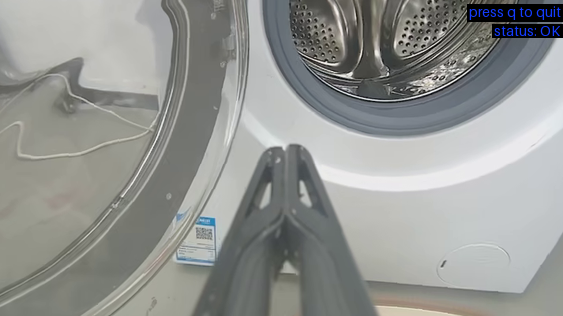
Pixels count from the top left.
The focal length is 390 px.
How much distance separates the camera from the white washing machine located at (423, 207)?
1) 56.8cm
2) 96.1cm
1) 56.8cm
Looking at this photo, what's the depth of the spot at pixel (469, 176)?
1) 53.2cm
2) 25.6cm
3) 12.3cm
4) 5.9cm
1) 53.2cm
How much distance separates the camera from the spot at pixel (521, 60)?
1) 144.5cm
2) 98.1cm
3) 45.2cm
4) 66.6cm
3) 45.2cm
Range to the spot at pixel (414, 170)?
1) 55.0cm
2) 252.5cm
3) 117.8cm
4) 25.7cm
1) 55.0cm
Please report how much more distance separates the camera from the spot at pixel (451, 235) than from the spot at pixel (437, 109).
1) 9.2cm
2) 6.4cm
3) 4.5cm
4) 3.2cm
1) 9.2cm
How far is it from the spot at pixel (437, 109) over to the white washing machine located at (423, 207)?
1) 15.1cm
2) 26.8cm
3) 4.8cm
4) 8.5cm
1) 15.1cm
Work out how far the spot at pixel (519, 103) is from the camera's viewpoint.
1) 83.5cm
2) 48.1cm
2) 48.1cm
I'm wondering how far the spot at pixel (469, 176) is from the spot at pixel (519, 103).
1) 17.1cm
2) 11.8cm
2) 11.8cm
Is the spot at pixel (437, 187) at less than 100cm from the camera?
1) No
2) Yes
2) Yes
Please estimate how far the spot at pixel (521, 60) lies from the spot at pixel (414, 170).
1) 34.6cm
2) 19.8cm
2) 19.8cm
